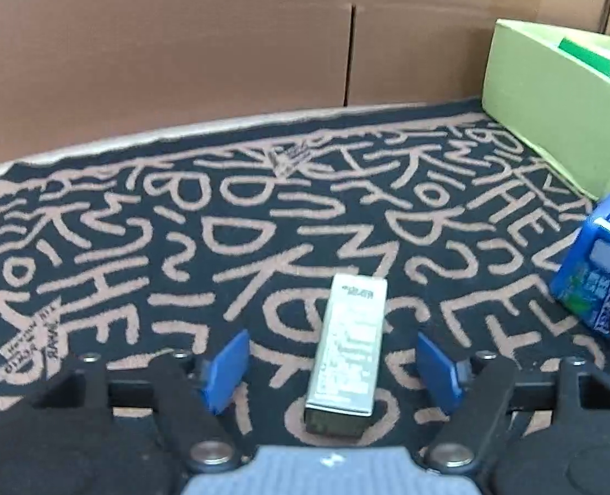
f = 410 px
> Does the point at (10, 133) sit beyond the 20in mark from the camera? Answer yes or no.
No
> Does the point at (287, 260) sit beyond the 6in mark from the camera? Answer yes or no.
Yes
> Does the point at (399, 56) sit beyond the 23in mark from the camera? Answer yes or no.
No
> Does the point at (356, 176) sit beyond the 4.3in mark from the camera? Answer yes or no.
Yes
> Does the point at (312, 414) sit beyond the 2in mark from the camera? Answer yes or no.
Yes
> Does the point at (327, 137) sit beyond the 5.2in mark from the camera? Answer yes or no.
Yes
